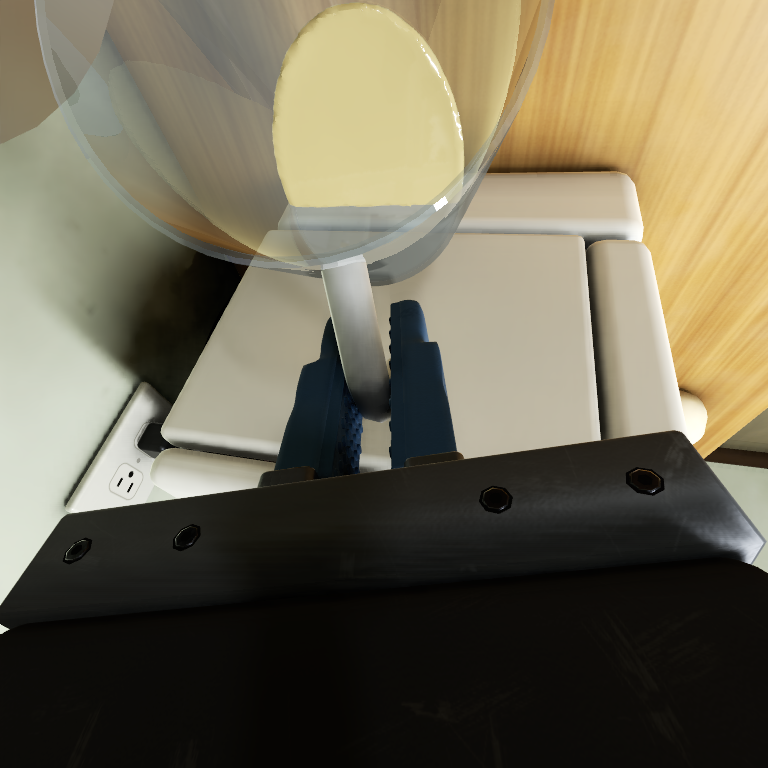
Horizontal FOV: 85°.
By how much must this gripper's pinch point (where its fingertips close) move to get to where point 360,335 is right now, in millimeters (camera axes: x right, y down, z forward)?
(-4, 8, -47)

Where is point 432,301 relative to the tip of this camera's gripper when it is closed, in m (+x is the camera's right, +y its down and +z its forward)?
(0.032, -0.031, 0.102)

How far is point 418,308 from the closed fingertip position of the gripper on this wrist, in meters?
0.020

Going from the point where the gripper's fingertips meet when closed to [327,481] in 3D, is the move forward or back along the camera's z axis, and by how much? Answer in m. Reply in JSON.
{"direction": "back", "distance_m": 0.082}

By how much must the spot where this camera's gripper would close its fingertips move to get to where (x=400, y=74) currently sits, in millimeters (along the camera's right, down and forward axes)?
(9, -106, 16)

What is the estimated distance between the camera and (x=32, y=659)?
0.057 m

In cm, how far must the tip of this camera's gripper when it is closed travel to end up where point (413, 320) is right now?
2.4

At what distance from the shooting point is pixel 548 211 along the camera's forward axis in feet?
0.945

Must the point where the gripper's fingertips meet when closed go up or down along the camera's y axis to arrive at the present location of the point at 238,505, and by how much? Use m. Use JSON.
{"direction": "down", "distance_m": 0.041}

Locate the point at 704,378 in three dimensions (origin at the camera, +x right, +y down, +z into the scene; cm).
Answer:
(37.1, -0.6, 48.2)

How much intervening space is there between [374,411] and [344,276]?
0.037 m

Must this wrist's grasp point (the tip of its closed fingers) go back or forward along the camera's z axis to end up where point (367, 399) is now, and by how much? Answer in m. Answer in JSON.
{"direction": "back", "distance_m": 0.042}

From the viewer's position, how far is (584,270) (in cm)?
25.4

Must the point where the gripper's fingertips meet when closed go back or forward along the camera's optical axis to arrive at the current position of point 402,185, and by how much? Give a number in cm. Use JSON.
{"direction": "forward", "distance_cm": 5.6}

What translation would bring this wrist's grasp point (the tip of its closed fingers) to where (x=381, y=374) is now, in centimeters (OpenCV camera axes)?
(0.1, 1.7, -4.3)

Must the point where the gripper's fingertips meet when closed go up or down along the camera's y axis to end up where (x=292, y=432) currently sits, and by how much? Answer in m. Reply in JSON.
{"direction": "down", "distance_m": 0.032}

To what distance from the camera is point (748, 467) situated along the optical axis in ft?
6.904

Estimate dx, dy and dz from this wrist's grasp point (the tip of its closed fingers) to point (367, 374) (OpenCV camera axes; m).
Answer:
(-0.002, 0.017, -0.045)
